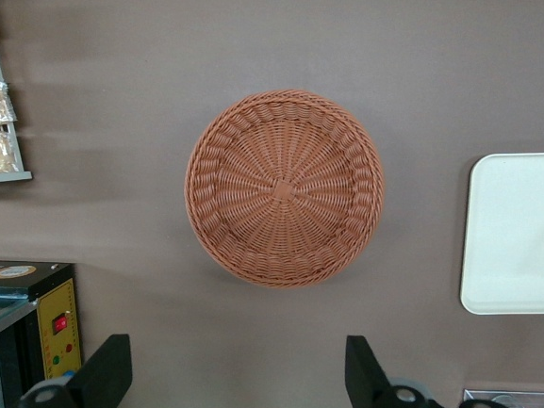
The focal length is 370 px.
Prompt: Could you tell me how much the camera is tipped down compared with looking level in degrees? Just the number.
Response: 81

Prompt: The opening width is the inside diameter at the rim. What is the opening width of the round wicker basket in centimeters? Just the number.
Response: 27

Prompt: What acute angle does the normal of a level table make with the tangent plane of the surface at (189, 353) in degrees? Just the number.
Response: 90

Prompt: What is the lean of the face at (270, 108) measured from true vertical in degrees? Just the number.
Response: 30

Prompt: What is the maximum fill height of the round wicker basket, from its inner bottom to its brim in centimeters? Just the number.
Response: 5

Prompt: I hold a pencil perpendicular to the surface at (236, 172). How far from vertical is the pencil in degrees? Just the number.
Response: 4

